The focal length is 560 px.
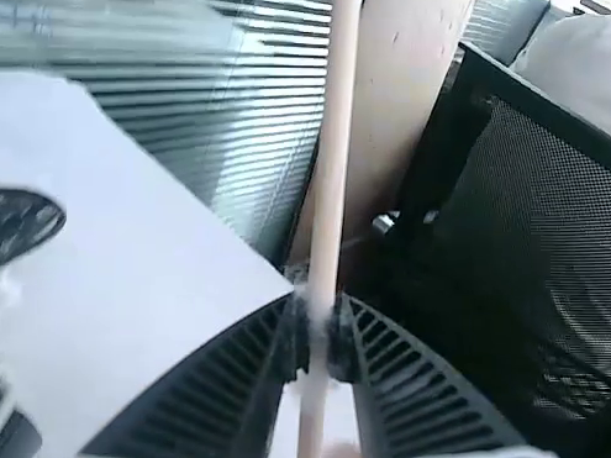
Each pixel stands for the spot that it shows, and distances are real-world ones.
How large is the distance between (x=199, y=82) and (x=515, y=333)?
0.688m

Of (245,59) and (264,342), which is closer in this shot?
(264,342)

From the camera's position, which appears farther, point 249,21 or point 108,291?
point 249,21

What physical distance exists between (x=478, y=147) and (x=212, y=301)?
378 mm

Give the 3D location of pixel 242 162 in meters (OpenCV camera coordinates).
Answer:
(-0.135, -0.144, 1.211)

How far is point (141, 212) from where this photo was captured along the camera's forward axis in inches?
24.55

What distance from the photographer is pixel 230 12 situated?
98.3 centimetres

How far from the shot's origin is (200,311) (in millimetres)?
534

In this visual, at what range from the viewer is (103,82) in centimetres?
89.6

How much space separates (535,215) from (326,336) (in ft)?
1.936

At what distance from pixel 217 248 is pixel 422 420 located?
1.782ft

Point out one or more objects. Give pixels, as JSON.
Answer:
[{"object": "mesh chair", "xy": [531, 291]}, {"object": "chopstick", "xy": [336, 106]}]

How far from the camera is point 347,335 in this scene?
0.123 metres

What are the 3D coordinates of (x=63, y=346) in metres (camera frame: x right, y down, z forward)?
(-0.184, 0.089, 0.443)

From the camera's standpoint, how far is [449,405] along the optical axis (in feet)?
0.308

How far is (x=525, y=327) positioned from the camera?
0.710 meters

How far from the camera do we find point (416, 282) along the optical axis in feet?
2.638

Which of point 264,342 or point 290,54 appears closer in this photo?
point 264,342
